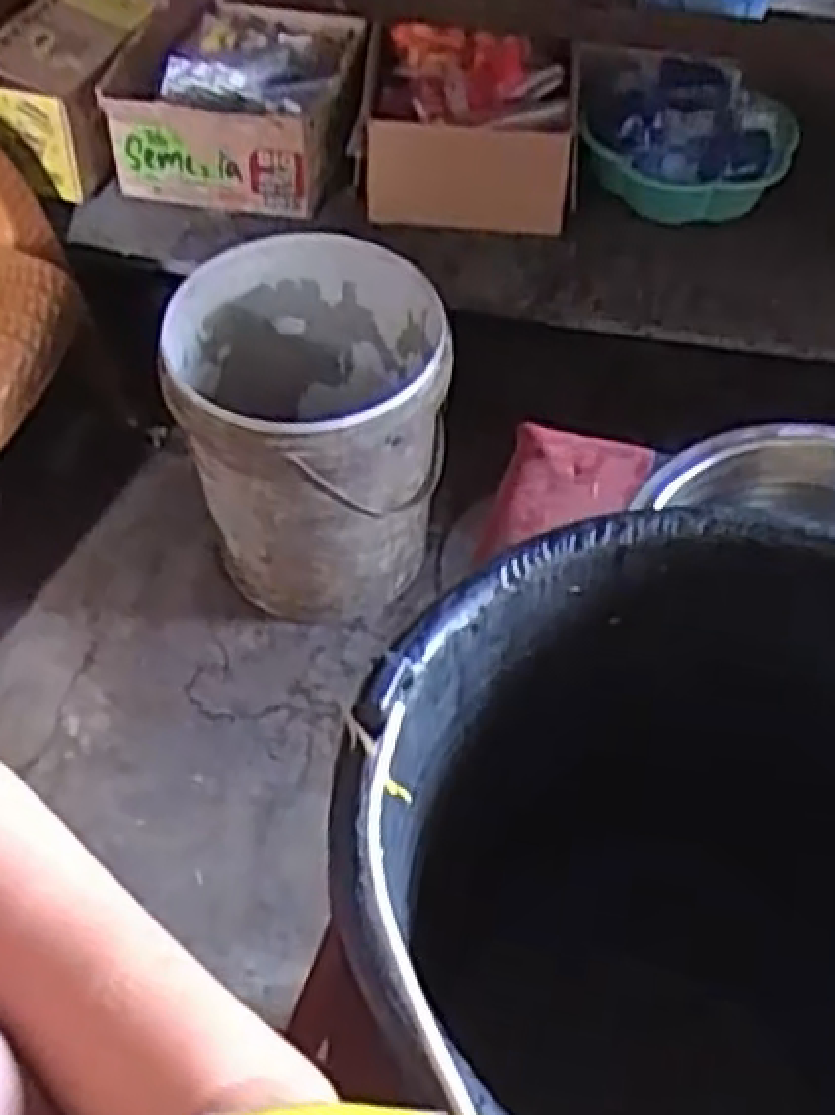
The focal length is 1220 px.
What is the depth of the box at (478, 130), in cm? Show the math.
Edges: (470, 28), (470, 231)
Physical size ≈ 24.4 cm
Apparent size = 231 − 28 = 203 px
Depth = focal length × physical size ÷ apparent size = 1220 × 24.4 ÷ 203 = 146.6 cm
